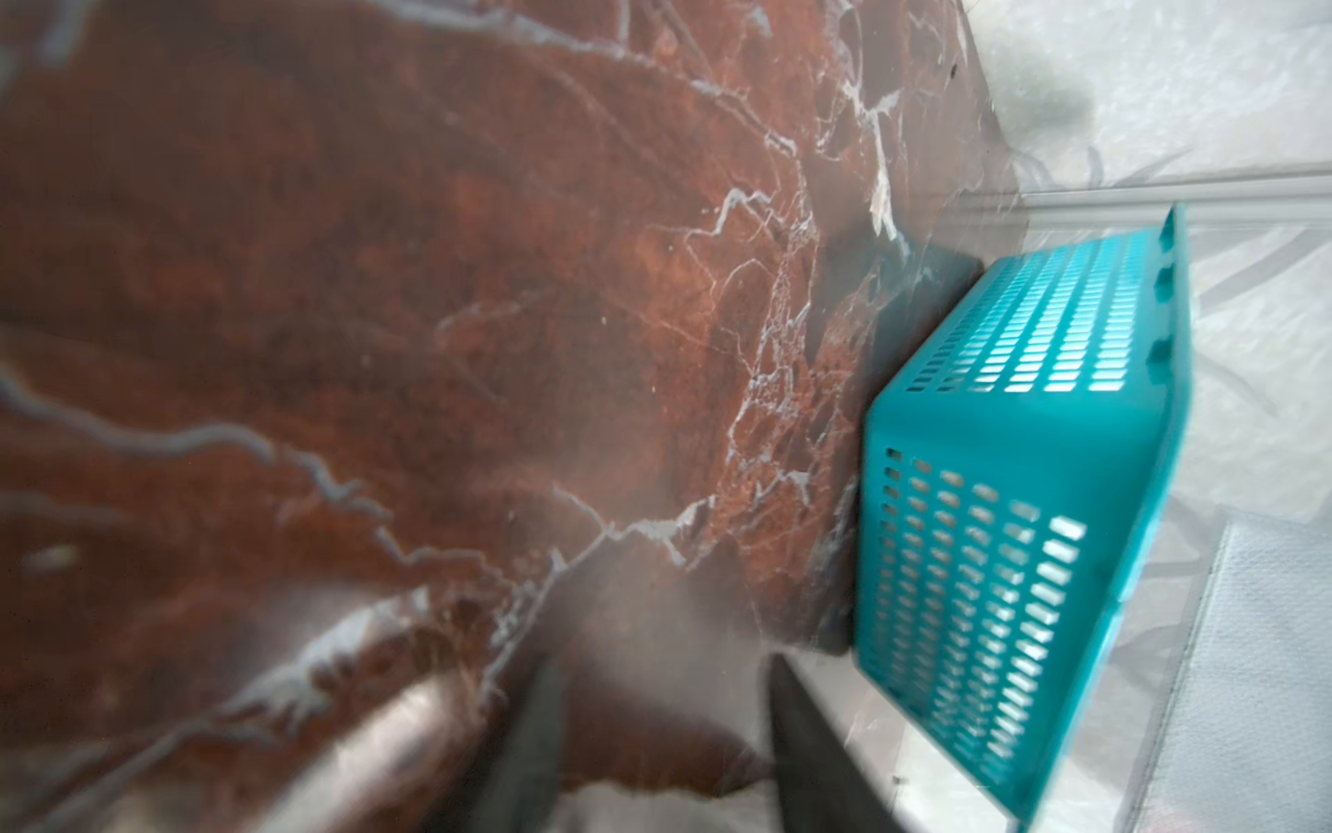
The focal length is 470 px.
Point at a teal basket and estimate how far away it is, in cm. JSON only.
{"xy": [1024, 429], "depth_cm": 18.2}
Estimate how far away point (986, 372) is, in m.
0.223
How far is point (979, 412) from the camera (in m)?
0.198
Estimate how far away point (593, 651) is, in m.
0.124
